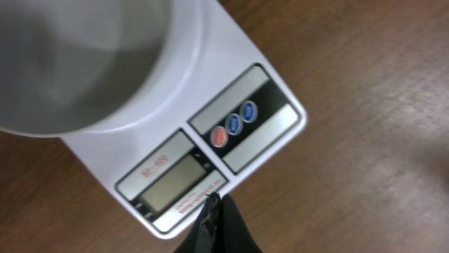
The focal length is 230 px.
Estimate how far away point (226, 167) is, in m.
0.175
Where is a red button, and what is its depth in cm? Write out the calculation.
Location: (219, 134)
Opposite edges: (219, 126), (219, 147)
Size in the image = 147 - 126 = 21 px
Physical size: about 1.5 cm
Distance from the camera = focal length * physical size / size in the image = 230 * 1.5 / 21 = 16.4 cm
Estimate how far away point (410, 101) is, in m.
0.189
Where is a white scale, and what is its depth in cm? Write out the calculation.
Location: (183, 154)
Opposite edges: (102, 185), (258, 49)
Size in the image = sqrt((258 - 102)^2 + (185 - 49)^2) = 207 px
Physical size: about 15.3 cm
Distance from the camera = focal length * physical size / size in the image = 230 * 15.3 / 207 = 17.0 cm
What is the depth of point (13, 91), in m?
0.127
